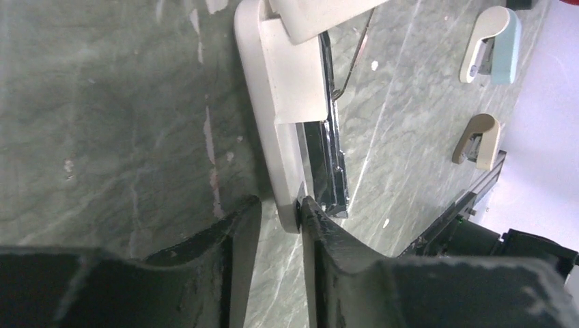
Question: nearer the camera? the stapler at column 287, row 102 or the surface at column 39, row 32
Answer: Going with the surface at column 39, row 32.

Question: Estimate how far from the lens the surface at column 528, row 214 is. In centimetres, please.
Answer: Roughly 61.8 cm.

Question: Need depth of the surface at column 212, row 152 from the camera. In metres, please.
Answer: 0.125 m, roughly.

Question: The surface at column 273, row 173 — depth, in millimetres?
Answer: It's 125 mm away.

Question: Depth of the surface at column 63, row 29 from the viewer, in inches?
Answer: That's 3.1 in.

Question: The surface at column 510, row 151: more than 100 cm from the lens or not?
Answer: nope

